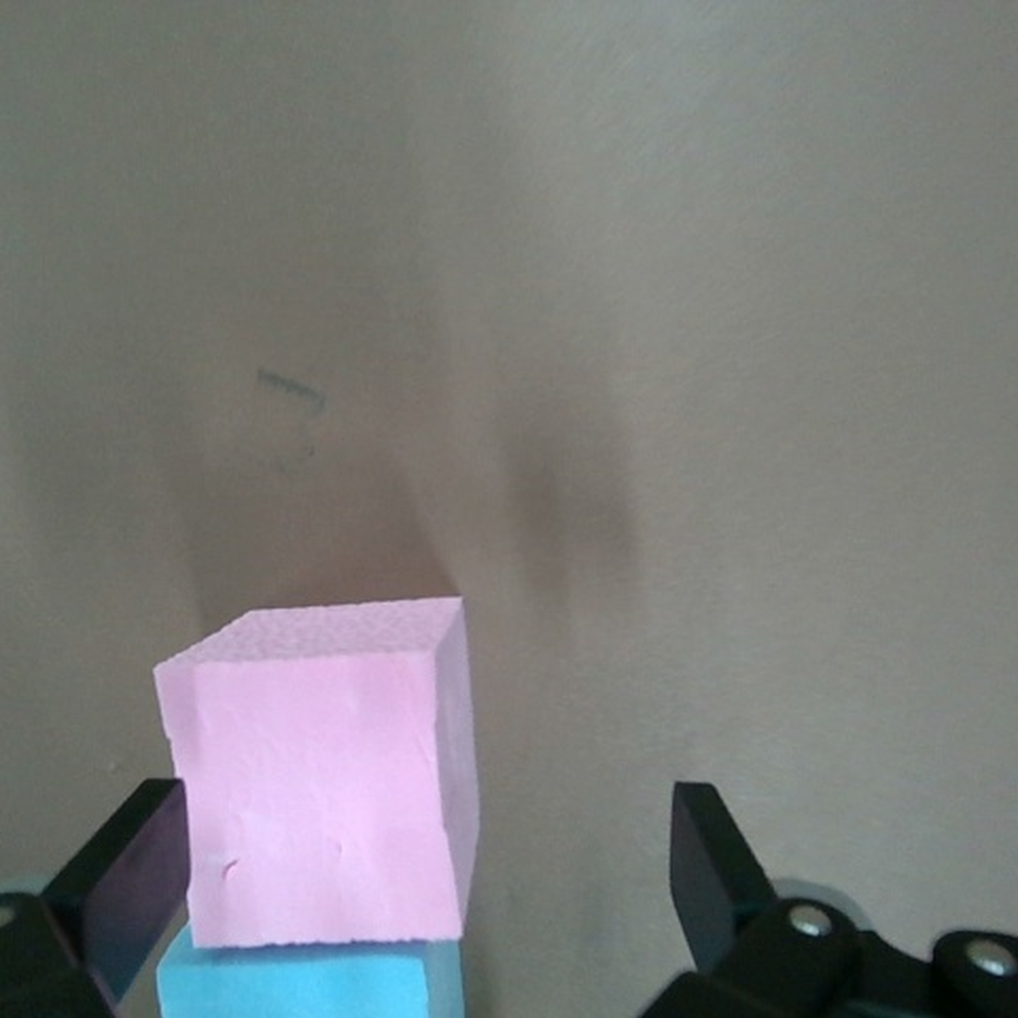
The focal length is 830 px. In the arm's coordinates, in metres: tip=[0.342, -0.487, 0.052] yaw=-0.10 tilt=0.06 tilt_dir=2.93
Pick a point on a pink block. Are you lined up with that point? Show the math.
Pink block: at (329, 775)
Spot straight below the gripper: (432, 820)
Offset right in the image ≈ -0.020 m
Offset up in the image ≈ 0.010 m
Image right, in the arm's axes = (cos(yaw), sin(yaw)) = (cos(-0.10), sin(-0.10)) = (0.995, -0.100)
Image up, in the arm's axes = (-sin(yaw), cos(yaw)) = (0.100, 0.995)
Move = offset right × image right + offset up × image up = -0.020 × (0.995, -0.100) + 0.010 × (0.100, 0.995) = (-0.019, 0.012) m
Goal = tip + move = (0.342, -0.487) + (-0.019, 0.012) = (0.323, -0.475) m
Distance to move = √((-0.019)² + 0.012²) = 0.022 m
Lined up (within 0.02 m)? 0.022 ≥ 0.02, so no
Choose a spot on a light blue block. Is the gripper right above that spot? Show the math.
Light blue block: at (295, 987)
Spot straight below the gripper: (432, 820)
Offset right in the image ≈ -0.030 m
Offset up in the image ≈ -0.038 m
Image right, in the arm's axes = (cos(yaw), sin(yaw)) = (cos(-0.10), sin(-0.10)) = (0.995, -0.100)
Image up, in the arm's axes = (-sin(yaw), cos(yaw)) = (0.100, 0.995)
Move = offset right × image right + offset up × image up = -0.030 × (0.995, -0.100) + (-0.038) × (0.100, 0.995) = (-0.034, -0.035) m
Goal = tip + move = (0.342, -0.487) + (-0.034, -0.035) = (0.308, -0.522) m
Distance to move = √((-0.034)² + (-0.035)²) = 0.049 m
Lined up (within 0.02 m)? 0.049 ≥ 0.02, so no
